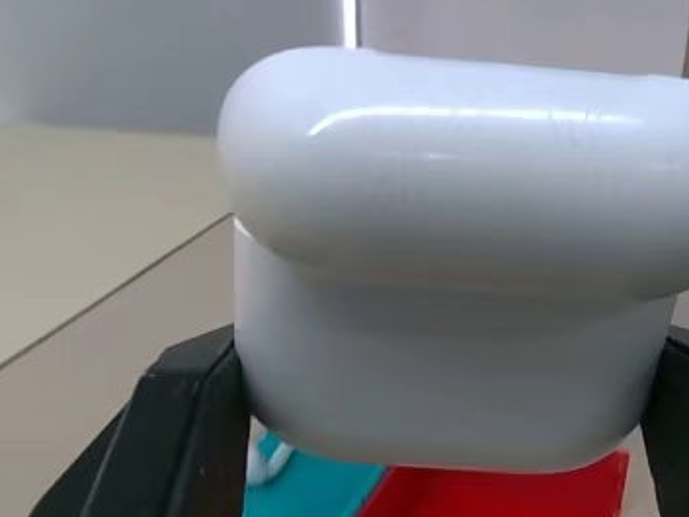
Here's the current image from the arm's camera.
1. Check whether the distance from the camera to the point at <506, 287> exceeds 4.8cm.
Yes.
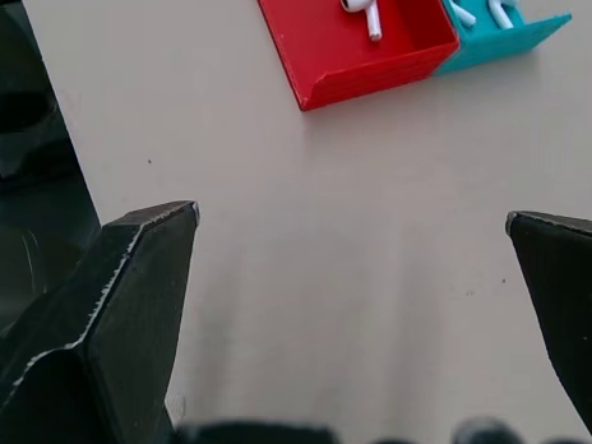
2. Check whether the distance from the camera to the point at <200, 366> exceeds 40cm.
No.
